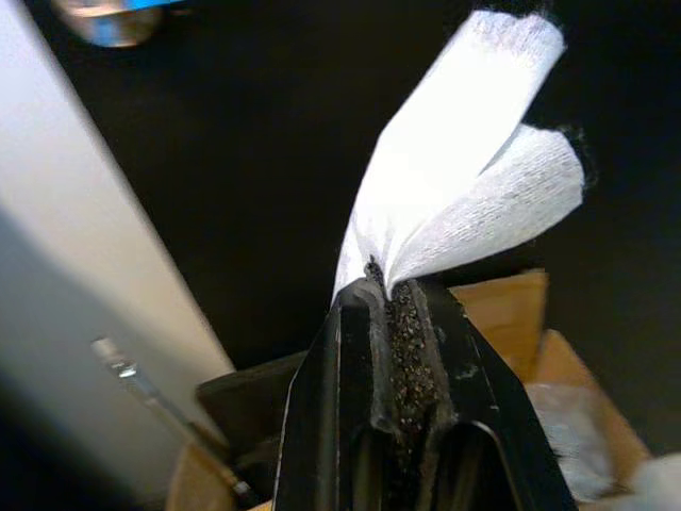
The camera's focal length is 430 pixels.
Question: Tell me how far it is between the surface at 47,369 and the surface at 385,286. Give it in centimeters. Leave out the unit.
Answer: 95.1

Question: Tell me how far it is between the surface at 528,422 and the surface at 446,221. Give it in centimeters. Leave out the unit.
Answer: 3.9

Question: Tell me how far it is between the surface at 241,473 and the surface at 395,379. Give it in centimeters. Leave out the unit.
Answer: 60.9

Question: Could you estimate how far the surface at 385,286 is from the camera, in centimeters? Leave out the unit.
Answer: 8.7

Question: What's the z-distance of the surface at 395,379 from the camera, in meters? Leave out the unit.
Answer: 0.068

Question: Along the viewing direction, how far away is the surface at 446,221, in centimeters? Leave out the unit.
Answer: 8.5

